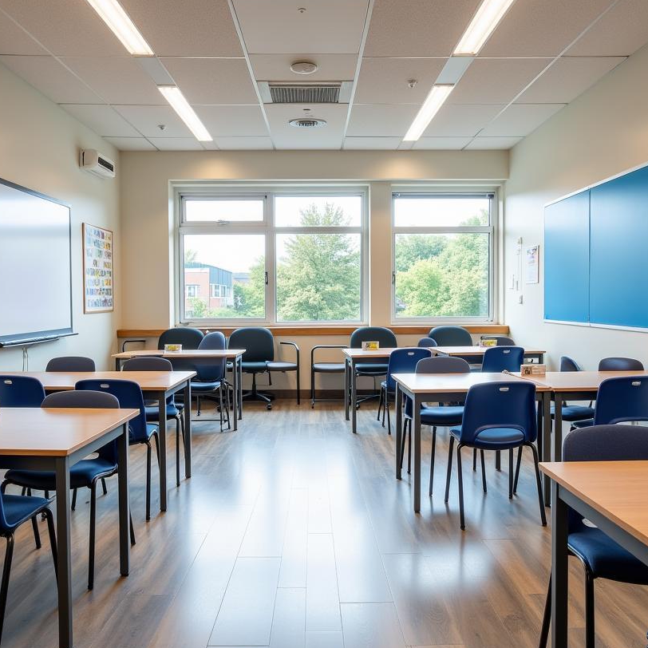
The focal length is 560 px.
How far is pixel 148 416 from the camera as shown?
401 cm

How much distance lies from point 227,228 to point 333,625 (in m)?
6.28

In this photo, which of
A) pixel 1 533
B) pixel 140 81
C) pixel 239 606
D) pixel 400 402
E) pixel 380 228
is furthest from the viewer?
pixel 380 228

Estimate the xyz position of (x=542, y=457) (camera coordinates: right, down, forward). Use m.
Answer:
(1.38, 0.85, 3.54)

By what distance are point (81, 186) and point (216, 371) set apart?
2531mm

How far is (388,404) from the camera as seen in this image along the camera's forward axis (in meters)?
6.32

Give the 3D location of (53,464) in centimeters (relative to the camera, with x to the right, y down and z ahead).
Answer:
(-98, 51, 197)

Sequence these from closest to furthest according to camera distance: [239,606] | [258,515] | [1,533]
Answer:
[1,533], [239,606], [258,515]

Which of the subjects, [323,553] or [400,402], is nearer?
[323,553]

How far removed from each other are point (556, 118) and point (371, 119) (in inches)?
75.9

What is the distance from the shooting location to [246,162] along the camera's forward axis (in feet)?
24.1

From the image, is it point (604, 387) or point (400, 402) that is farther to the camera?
point (400, 402)

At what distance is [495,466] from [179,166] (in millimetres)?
5415

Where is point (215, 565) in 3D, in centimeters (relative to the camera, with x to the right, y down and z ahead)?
(-52, 116, 263)

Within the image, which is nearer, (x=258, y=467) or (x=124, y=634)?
(x=124, y=634)

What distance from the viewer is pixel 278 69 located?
4.70 m

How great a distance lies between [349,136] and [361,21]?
2.80 metres

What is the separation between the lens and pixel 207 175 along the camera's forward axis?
7.32 metres

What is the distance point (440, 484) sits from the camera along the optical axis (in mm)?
3918

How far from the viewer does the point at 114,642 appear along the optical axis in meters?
2.01

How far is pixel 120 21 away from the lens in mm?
3914

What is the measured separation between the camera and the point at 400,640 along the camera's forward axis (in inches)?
80.3

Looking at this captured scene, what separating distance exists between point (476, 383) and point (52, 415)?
7.77 feet
